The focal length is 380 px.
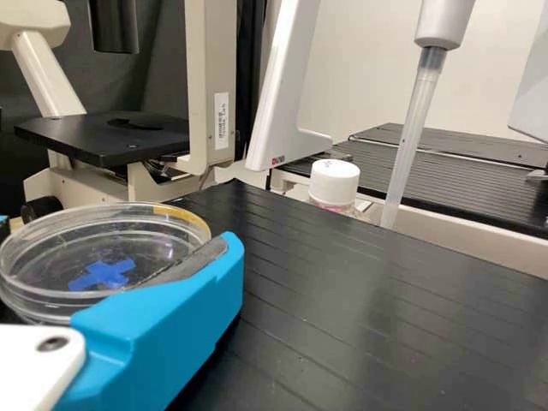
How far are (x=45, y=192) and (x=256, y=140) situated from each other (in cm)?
34.0

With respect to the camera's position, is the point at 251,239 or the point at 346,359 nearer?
the point at 346,359

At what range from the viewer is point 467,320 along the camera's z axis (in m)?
0.181

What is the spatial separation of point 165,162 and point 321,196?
0.178 metres

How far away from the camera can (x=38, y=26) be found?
0.584 meters

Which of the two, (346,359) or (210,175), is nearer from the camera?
(346,359)

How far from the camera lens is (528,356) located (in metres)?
0.160

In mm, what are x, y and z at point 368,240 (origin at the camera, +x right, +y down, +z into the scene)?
(63, 23, 256)

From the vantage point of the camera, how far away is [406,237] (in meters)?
0.264

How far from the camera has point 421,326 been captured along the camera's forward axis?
17.4cm

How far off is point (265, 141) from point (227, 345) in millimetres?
252

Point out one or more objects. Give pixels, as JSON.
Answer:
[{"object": "clear petri dish", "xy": [104, 295]}]

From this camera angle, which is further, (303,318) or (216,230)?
(216,230)

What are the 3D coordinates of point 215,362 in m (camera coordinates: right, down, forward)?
(-0.022, 0.059, 0.144)

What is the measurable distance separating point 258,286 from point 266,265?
2.3cm

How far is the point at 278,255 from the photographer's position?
0.228 m

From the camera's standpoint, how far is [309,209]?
0.992 ft

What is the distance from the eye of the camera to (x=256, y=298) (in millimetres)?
185
